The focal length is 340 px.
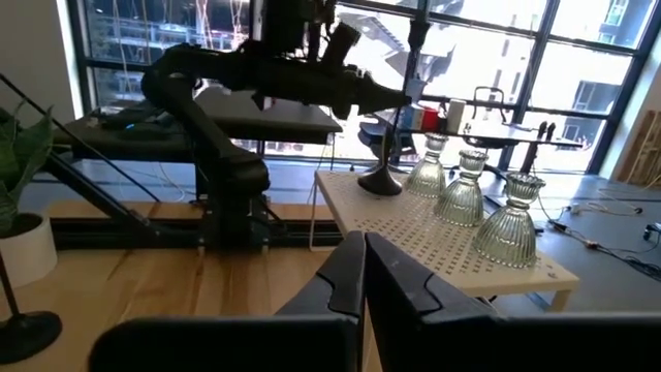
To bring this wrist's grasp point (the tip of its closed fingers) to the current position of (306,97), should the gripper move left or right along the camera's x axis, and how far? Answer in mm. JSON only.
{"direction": "left", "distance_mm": 53}

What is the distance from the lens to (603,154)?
4.52 meters

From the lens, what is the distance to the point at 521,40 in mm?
3590

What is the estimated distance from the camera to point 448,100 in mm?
3571

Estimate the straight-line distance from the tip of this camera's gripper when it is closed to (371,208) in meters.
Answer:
0.34

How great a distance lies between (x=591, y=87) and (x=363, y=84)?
4886 millimetres

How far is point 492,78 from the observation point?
3644 millimetres

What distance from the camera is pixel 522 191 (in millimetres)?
358

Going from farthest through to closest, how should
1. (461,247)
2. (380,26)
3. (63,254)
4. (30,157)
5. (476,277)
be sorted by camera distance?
(380,26), (63,254), (30,157), (461,247), (476,277)

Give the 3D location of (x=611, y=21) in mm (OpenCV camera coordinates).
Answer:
(3168, -1910, 3832)

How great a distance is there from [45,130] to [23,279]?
203 millimetres

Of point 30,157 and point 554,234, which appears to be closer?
point 30,157

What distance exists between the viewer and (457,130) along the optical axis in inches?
91.86

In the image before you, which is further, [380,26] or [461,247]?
[380,26]

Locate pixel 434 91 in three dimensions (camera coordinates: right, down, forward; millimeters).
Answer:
(1025, -1007, 3543)

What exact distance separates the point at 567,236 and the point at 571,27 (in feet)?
8.12

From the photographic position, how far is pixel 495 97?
3.72 meters

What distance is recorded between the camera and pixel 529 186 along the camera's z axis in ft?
1.16

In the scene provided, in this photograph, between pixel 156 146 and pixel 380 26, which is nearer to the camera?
pixel 156 146

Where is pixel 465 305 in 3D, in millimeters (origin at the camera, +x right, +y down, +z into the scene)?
(23, 22, 61)

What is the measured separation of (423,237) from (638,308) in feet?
8.14

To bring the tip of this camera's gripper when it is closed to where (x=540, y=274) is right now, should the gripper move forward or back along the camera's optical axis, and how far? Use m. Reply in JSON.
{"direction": "forward", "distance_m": 0.237}

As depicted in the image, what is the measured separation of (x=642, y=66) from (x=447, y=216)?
213.38 inches

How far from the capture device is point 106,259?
0.52 meters

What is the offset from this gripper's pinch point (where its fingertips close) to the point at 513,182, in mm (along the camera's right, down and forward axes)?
(180, -23, 251)

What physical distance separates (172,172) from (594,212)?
406.8cm

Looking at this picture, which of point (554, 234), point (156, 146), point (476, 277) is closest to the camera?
point (476, 277)
